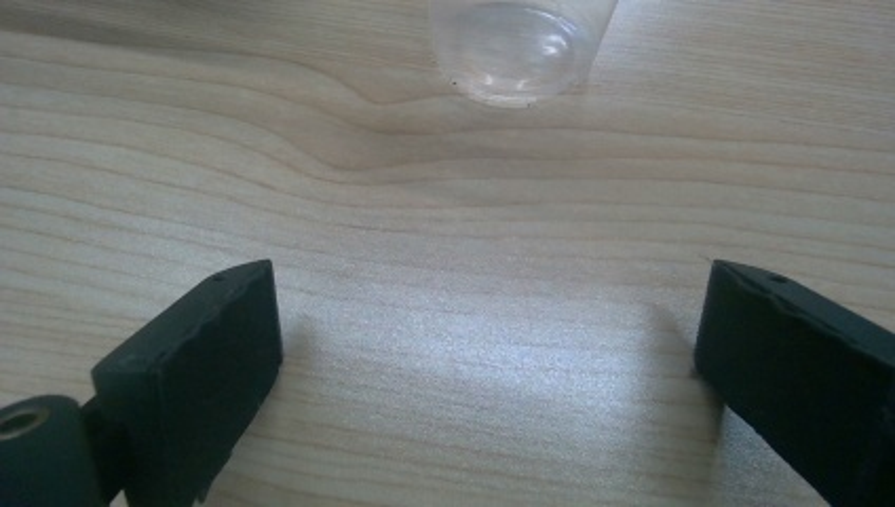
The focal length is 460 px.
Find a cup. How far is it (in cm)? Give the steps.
Position in the image: (513, 47)
Edges: (435, 53), (596, 53)
Size in pixels = 596 - 435 = 161 px
Physical size ~ 5.0 cm
Depth = focal length * physical size / size in pixels = 460 * 5.0 / 161 = 14.3 cm
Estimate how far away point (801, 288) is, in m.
0.07
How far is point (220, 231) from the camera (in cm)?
11.5
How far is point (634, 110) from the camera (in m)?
0.13
